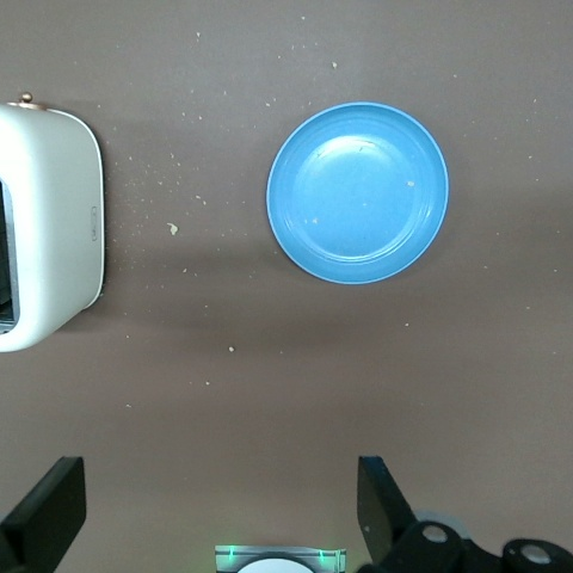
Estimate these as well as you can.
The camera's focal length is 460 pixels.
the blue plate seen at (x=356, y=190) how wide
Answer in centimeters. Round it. That'd be about 20 centimeters.
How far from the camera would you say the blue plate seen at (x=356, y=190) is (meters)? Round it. I'd estimate 0.52 meters.
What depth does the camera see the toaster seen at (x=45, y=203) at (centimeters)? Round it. The camera is 40 centimeters from the toaster seen at (x=45, y=203).
